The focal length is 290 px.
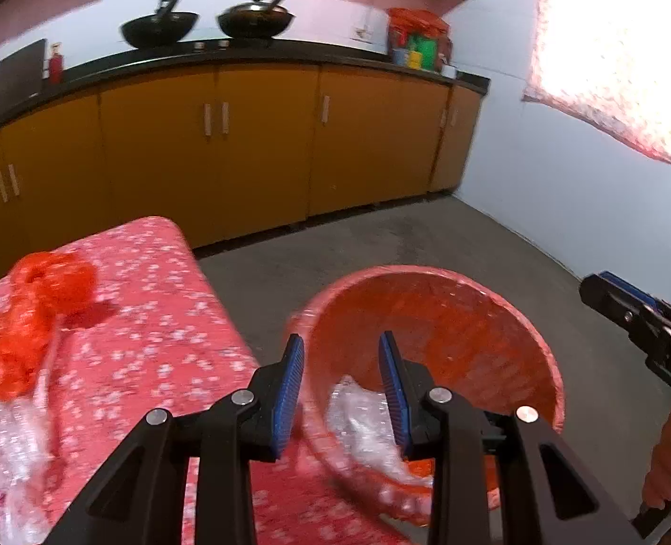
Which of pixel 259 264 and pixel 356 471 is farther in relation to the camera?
pixel 259 264

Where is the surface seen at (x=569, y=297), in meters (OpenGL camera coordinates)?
(1.195, -0.135, -1.137)

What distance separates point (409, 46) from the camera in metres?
1.375

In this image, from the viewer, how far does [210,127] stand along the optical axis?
0.791m

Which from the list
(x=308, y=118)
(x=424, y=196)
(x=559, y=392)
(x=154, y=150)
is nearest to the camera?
(x=559, y=392)

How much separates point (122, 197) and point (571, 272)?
216.8cm

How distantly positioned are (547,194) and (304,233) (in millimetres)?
1370

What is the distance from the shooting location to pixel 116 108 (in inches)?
22.28

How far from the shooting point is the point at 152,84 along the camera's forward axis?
59.4cm

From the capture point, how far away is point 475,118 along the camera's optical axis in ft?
4.842

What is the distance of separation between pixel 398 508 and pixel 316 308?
0.189m

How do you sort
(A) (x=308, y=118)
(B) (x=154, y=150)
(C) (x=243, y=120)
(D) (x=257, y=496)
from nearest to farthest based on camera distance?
(D) (x=257, y=496)
(B) (x=154, y=150)
(C) (x=243, y=120)
(A) (x=308, y=118)

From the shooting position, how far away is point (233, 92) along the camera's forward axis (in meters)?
0.760

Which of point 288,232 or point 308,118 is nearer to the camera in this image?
point 308,118

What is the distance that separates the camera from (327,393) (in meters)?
0.335

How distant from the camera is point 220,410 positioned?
0.069 metres

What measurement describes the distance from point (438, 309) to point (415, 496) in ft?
0.825

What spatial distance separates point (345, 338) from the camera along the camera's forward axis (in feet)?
1.114

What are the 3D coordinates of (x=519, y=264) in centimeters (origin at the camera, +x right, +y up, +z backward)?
(95.3, 3.8, -130.4)

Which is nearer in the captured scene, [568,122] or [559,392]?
[559,392]

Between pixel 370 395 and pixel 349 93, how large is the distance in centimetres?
106.3

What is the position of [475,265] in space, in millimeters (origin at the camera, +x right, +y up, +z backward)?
(647, 31, -1247)

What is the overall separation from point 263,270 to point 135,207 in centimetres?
53.2
